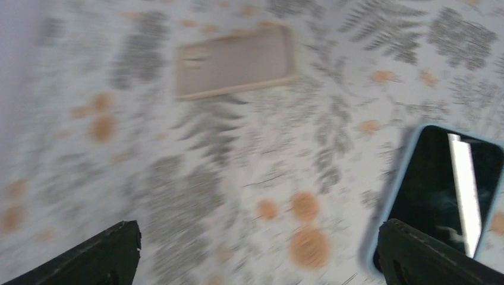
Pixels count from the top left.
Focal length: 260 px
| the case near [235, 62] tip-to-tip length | 159 millimetres |
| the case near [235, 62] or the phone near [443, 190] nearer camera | the phone |
